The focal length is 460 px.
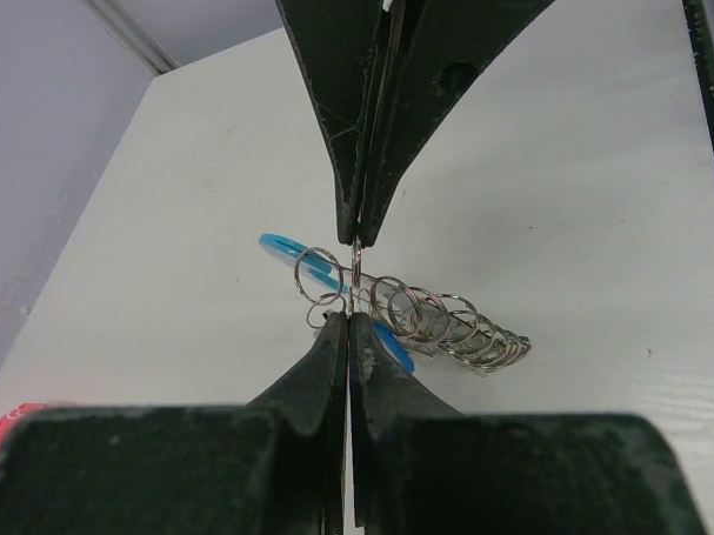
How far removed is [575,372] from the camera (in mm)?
255

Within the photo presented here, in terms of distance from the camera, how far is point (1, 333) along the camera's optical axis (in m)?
0.557

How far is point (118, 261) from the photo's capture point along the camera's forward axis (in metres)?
0.528

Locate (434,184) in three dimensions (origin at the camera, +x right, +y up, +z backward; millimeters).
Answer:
(62, 66, -365)

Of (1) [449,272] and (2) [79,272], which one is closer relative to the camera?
(1) [449,272]

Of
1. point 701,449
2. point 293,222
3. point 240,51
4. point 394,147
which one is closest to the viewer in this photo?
point 394,147

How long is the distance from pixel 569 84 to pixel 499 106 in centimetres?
5.4

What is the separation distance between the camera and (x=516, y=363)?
0.271 meters

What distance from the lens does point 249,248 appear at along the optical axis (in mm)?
430

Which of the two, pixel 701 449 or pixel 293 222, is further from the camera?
pixel 293 222

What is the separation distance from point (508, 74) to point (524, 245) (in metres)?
0.169

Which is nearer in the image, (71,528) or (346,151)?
(71,528)

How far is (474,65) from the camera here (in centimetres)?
8.8

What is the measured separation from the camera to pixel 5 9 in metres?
0.587

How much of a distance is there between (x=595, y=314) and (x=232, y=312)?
0.929ft

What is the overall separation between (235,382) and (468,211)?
0.223 m

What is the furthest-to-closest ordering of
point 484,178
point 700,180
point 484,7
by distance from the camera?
point 484,178, point 700,180, point 484,7

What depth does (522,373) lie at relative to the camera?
0.267 metres

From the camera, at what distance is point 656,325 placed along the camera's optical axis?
24.7cm

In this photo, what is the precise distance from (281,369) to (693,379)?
0.256m

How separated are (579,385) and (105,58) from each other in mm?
791

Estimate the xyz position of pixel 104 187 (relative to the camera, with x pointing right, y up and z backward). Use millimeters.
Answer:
(-354, 112, -635)

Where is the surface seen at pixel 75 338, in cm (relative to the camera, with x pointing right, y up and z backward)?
(-30.5, -7.6, -49.3)
